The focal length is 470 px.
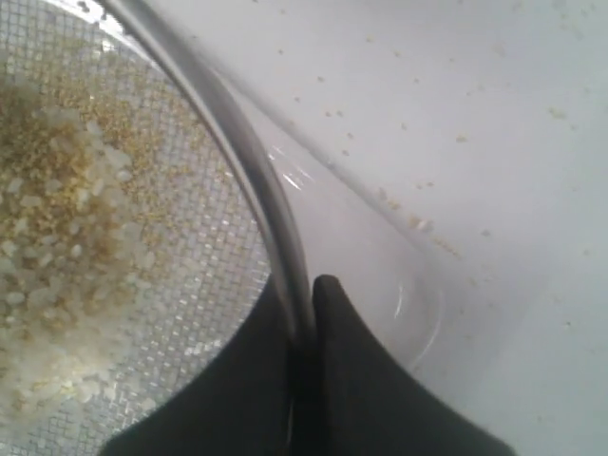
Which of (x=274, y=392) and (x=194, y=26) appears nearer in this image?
(x=274, y=392)

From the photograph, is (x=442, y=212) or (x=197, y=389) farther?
(x=442, y=212)

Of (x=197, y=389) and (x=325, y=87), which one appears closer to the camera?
(x=197, y=389)

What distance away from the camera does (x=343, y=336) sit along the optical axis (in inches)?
3.71

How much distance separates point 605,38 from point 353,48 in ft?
0.291

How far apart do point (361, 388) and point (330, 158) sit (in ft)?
0.386

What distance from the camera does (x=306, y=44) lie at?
18.1cm

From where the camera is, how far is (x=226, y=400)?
0.236 ft

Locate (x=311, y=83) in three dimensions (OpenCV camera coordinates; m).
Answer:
(0.003, -0.048, 0.183)

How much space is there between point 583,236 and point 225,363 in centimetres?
15.4

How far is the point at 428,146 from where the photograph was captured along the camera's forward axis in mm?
181

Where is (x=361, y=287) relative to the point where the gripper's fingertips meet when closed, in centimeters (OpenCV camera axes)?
(2.4, 0.1, 6.9)

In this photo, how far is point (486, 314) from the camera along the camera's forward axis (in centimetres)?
18.7

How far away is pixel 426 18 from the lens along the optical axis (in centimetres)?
17.4

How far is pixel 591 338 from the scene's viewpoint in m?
0.183

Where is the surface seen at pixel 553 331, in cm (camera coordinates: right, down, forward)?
(9.8, 4.9, 18.5)

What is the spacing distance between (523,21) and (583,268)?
95 mm

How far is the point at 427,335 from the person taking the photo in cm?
18.9

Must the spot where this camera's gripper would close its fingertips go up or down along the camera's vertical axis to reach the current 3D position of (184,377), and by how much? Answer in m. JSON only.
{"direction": "down", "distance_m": 0.023}

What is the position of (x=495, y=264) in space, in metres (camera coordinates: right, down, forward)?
(0.075, 0.023, 0.184)

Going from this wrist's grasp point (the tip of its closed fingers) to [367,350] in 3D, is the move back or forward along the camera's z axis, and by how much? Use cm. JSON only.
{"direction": "back", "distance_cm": 3.1}

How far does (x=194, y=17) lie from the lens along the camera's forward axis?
0.184 metres

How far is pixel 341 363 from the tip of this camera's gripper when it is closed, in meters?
0.036

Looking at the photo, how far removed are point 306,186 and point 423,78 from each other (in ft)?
0.198
